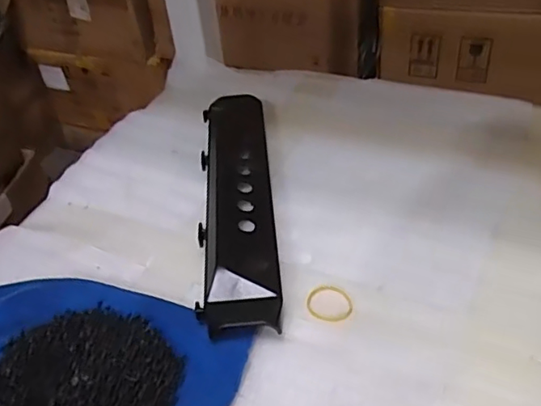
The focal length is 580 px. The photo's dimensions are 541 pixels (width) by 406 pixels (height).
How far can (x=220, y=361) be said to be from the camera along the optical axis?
1.172 feet

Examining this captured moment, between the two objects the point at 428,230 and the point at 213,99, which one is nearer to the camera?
the point at 428,230

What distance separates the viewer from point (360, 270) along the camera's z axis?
1.343 ft

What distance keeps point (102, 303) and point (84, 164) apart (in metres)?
0.176

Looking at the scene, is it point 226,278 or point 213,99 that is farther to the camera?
point 213,99

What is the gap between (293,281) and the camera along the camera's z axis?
1.317ft

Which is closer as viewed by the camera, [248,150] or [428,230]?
[428,230]

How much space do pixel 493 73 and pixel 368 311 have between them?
30.82 inches

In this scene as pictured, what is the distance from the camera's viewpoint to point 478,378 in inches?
13.39

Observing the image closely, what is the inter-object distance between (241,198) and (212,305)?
100 mm

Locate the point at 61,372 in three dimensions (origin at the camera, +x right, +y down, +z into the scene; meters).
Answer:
(-0.129, 0.105, 0.354)

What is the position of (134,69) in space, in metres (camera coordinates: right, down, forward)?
(-0.391, -0.383, 1.650)

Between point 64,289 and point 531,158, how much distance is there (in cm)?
38.3

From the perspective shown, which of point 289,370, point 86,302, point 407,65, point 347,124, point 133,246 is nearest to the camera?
point 289,370

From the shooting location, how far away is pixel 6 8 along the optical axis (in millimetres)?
1564

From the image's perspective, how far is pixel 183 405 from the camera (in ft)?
1.108

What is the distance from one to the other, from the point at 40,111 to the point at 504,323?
5.788ft

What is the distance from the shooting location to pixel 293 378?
1.140 feet

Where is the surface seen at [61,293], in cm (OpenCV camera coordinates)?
(-14.8, 6.4, 40.6)

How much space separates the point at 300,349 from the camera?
0.362 metres

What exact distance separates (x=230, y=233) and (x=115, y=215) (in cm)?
12.4

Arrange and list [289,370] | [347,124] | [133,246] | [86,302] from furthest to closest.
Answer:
[347,124]
[133,246]
[86,302]
[289,370]

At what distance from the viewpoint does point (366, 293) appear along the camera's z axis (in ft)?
1.290
